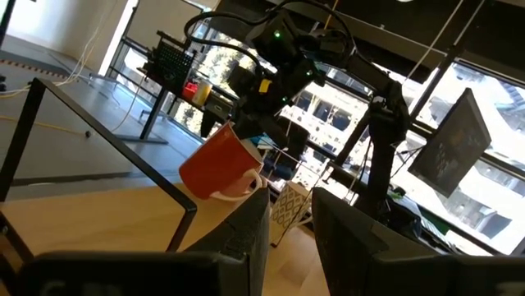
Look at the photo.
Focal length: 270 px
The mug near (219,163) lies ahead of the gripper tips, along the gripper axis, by 12 inches.
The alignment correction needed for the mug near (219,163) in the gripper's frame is 3 inches left and 4 inches down.
